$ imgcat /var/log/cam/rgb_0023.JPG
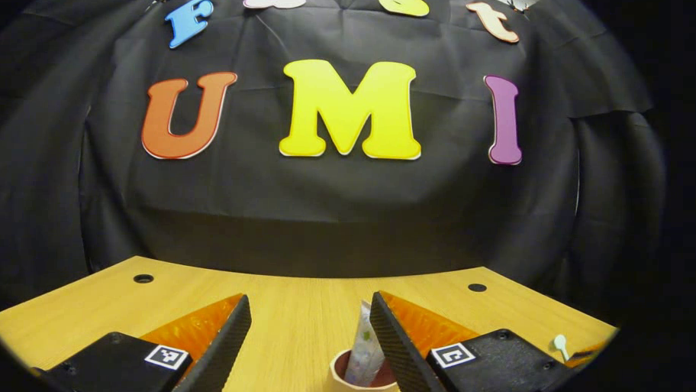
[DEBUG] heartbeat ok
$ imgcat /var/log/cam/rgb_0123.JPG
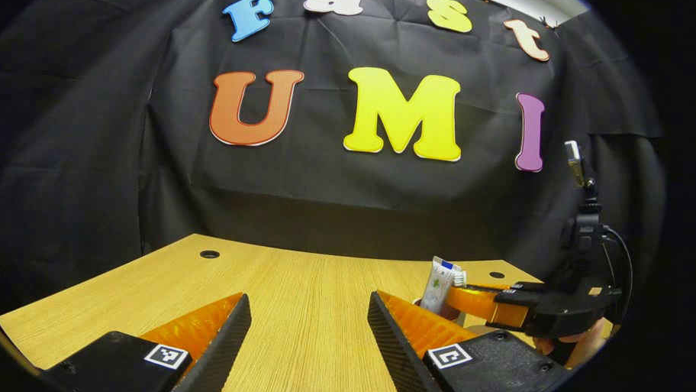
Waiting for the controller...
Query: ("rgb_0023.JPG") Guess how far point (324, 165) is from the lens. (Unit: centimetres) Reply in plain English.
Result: Around 56.9 centimeters.
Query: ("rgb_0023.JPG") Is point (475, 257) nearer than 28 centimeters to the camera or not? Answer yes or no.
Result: no
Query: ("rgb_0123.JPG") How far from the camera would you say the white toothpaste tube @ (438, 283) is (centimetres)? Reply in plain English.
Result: Its depth is about 27.6 centimeters.
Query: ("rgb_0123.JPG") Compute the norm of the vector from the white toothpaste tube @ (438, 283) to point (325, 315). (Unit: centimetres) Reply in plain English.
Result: Around 18.9 centimeters.
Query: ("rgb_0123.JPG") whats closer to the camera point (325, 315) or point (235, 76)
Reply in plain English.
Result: Going with point (325, 315).
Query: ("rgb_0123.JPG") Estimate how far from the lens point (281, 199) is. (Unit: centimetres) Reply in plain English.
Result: Close to 66.3 centimeters.
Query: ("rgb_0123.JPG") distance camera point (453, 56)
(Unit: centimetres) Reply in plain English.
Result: Somewhere near 64.8 centimeters.
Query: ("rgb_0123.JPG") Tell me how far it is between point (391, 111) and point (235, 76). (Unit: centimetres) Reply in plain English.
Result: 50.7 centimeters or so.
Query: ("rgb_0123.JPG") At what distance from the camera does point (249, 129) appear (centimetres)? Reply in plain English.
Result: I'd estimate 65.0 centimeters.
